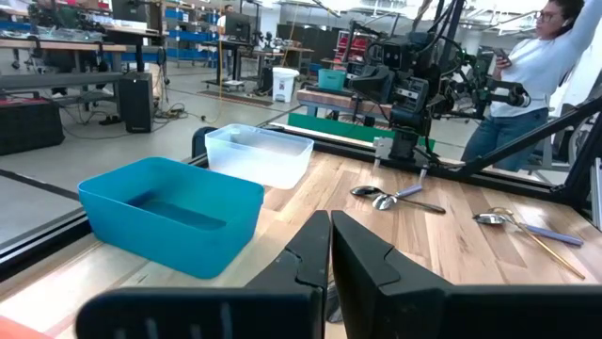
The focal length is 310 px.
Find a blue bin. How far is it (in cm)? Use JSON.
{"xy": [172, 211], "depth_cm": 43.8}
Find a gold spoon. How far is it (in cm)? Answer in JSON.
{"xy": [502, 211], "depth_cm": 58.1}
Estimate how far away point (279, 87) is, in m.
4.70
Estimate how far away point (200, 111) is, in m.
3.98
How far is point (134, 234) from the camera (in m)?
0.33
